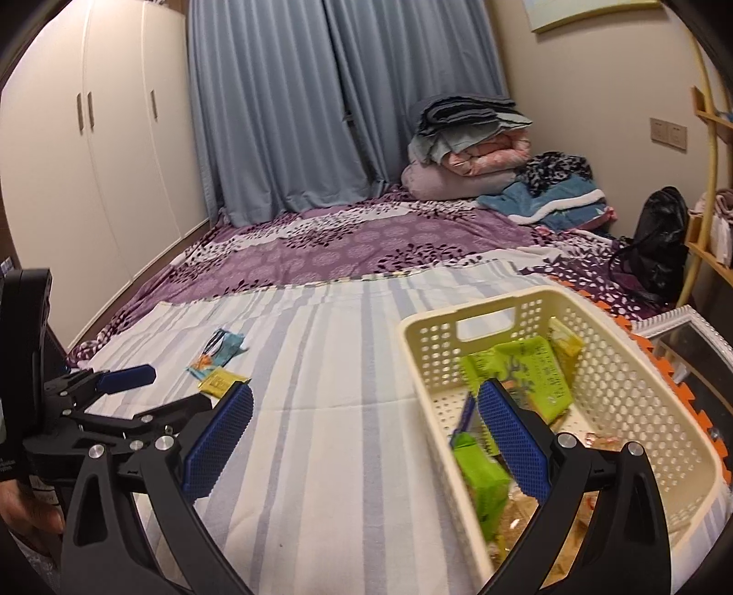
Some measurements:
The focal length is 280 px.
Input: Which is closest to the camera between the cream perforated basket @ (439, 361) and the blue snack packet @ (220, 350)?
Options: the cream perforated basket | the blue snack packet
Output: the cream perforated basket
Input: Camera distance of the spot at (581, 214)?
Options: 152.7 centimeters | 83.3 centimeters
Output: 83.3 centimeters
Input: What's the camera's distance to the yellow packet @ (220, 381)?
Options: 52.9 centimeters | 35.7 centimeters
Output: 35.7 centimeters
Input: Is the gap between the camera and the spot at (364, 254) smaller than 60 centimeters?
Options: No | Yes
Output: No
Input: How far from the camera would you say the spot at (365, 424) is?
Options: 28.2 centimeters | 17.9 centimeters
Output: 28.2 centimeters
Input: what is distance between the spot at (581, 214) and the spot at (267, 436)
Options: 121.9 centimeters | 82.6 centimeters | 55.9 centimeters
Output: 121.9 centimeters
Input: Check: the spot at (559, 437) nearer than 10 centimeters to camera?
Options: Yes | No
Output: Yes
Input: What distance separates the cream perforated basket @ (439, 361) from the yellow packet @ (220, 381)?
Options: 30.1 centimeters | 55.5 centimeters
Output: 30.1 centimeters
